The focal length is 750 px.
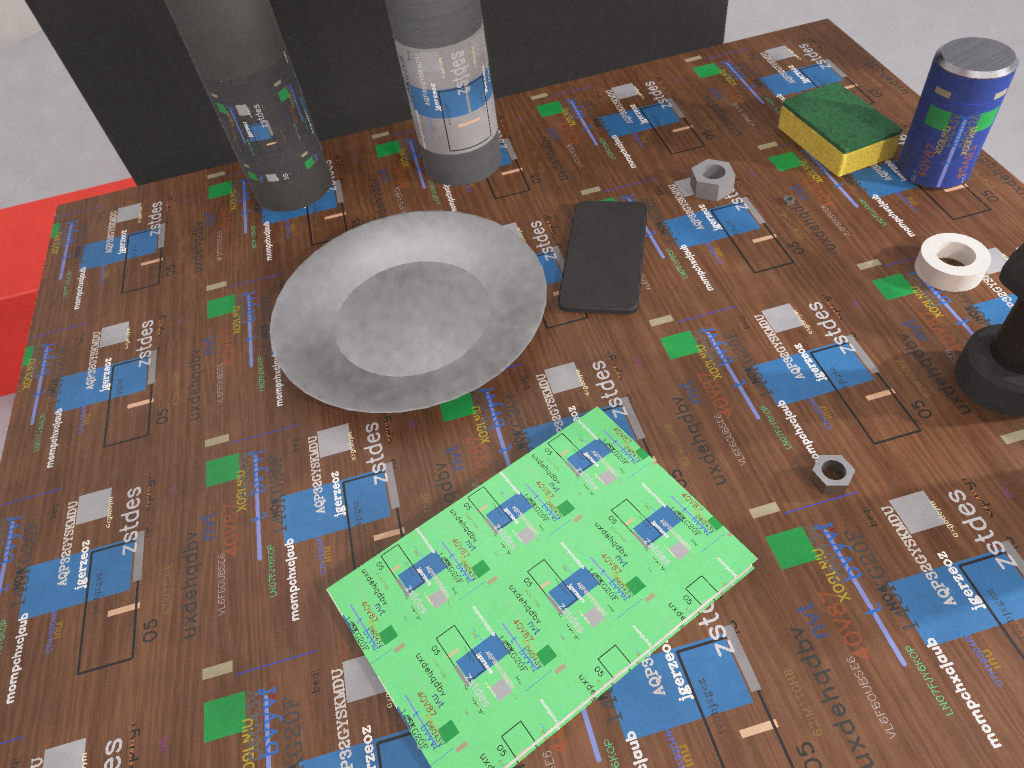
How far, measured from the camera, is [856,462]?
0.55 metres

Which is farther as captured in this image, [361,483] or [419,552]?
[361,483]

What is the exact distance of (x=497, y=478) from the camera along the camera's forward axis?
56.0cm

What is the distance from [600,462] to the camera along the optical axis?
1.835 feet

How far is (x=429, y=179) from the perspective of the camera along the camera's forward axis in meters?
0.83

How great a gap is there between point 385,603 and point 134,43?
3.046 ft

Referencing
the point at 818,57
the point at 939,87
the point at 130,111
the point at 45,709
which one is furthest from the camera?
the point at 130,111

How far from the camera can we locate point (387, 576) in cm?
52.1

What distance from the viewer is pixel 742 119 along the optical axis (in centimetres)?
83.4

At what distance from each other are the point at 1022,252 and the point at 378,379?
48.7 centimetres

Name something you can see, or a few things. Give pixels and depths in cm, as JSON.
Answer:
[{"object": "nut", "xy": [712, 180], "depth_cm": 74.2}, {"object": "sponge", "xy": [839, 128], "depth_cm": 75.0}]

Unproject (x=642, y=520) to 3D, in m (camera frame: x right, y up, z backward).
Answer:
(0.092, -0.096, -0.526)

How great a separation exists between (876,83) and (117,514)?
893 mm

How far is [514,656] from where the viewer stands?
477 mm

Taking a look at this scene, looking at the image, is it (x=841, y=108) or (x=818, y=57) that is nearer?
(x=841, y=108)

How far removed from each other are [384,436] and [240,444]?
0.12 meters

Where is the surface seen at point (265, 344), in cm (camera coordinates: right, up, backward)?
(-23.0, 3.7, -69.7)

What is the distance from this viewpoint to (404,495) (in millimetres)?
578
